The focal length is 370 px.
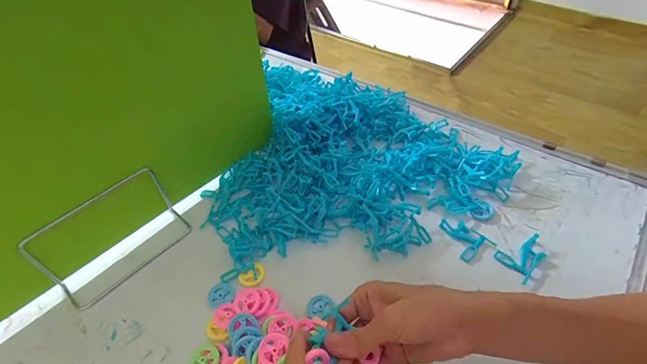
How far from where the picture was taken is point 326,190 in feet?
1.598

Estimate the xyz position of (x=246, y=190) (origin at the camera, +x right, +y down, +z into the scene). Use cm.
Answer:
(-10.5, 1.2, 50.0)

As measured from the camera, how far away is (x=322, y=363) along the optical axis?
0.842ft

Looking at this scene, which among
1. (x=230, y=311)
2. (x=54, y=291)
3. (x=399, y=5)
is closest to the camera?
(x=230, y=311)

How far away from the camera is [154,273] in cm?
43.6

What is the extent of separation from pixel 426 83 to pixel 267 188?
1.206m

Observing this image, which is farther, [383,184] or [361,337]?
[383,184]

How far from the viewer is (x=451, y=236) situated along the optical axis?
0.439 meters

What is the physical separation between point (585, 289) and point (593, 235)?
78 millimetres

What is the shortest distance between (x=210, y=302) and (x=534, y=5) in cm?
202.0

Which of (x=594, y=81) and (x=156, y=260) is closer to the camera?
(x=156, y=260)

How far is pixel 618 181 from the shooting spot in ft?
1.575

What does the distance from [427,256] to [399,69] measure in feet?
4.241

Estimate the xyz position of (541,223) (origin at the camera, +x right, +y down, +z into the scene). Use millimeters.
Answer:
(265, 50, 447)

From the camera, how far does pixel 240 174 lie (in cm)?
51.6

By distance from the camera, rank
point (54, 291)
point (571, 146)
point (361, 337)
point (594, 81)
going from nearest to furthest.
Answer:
point (361, 337), point (54, 291), point (571, 146), point (594, 81)

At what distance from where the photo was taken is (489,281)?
400 millimetres

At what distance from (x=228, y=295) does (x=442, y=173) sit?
307 mm

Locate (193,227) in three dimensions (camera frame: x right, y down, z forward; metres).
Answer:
(-0.169, 0.059, 0.478)

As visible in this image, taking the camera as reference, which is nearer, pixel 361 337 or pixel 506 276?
pixel 361 337

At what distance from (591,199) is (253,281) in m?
0.432

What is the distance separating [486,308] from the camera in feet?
0.901

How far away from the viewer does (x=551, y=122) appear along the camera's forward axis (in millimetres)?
1314
